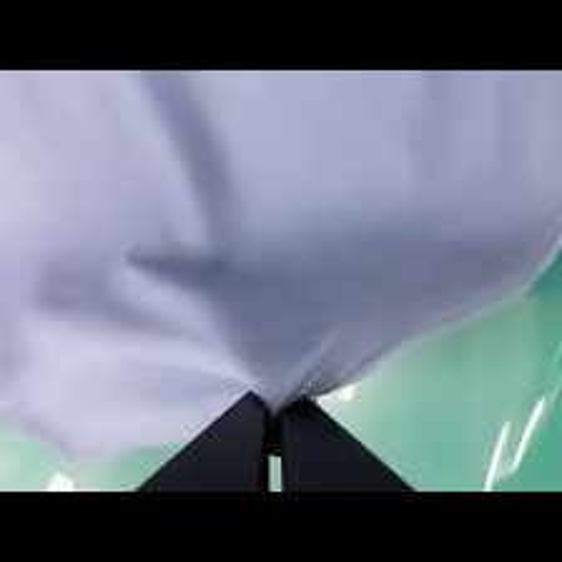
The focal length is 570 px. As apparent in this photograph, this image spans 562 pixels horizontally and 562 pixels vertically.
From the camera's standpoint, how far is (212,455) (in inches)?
4.56

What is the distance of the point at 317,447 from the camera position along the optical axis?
0.12 m

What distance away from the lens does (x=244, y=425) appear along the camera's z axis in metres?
0.13

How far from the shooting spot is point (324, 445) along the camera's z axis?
123 mm

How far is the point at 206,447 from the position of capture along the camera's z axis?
122 millimetres

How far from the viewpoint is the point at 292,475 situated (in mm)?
115

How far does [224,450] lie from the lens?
119mm
